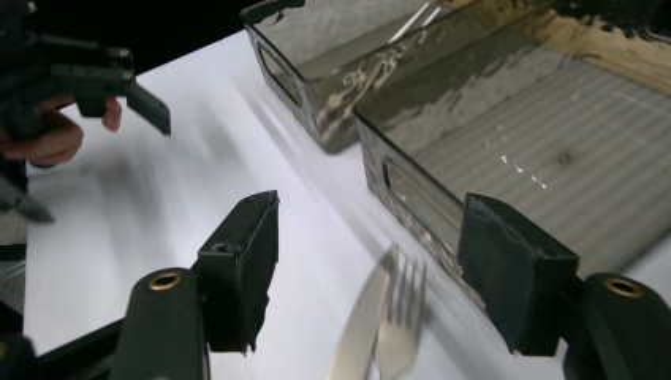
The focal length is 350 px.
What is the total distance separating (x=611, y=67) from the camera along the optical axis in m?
0.302

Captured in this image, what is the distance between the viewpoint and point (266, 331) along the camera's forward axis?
214mm

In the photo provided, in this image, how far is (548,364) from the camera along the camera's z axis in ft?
0.578

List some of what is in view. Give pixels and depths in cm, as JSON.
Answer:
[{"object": "blurred fork", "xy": [399, 317], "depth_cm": 20.3}]

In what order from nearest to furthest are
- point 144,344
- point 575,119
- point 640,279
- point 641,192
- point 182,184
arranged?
point 144,344
point 640,279
point 641,192
point 575,119
point 182,184

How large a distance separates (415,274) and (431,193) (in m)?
0.067

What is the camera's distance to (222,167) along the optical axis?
315 millimetres

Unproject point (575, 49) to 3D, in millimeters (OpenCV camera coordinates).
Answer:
(219, -128, 311)

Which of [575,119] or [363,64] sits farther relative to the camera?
[575,119]

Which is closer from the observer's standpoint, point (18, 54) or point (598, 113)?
point (18, 54)

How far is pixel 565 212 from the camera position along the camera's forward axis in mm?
225

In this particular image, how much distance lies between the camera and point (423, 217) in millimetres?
202

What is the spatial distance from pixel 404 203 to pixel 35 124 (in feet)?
0.910

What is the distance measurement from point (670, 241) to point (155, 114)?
34.5 centimetres

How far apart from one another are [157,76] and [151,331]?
464 mm

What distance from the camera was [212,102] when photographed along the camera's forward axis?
382 mm

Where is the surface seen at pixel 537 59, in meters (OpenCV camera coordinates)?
(0.171, -0.110, 0.288)

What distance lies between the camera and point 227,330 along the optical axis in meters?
0.068
